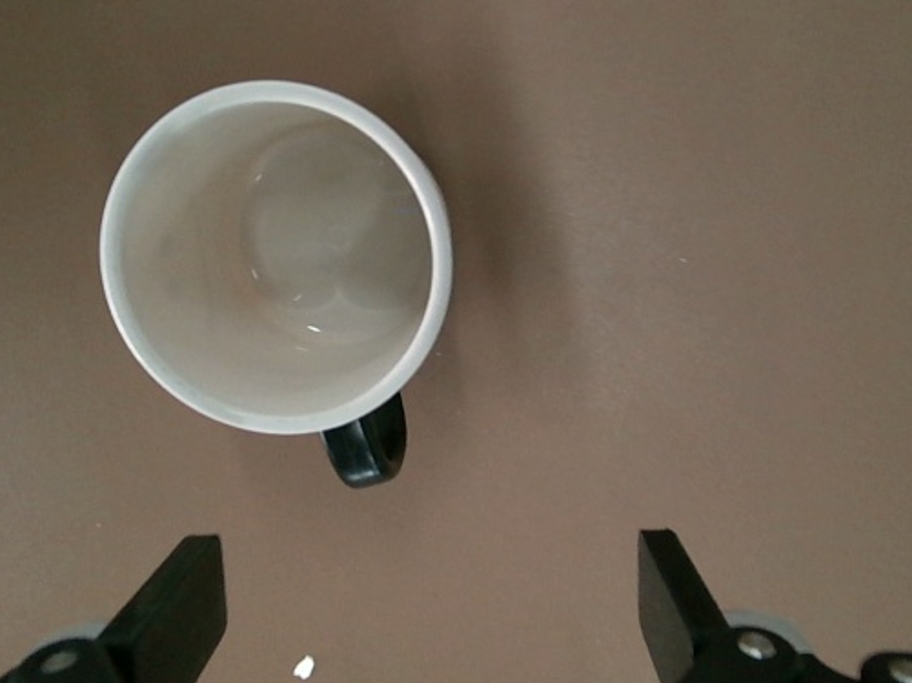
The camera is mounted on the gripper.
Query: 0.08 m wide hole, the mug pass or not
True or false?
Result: False
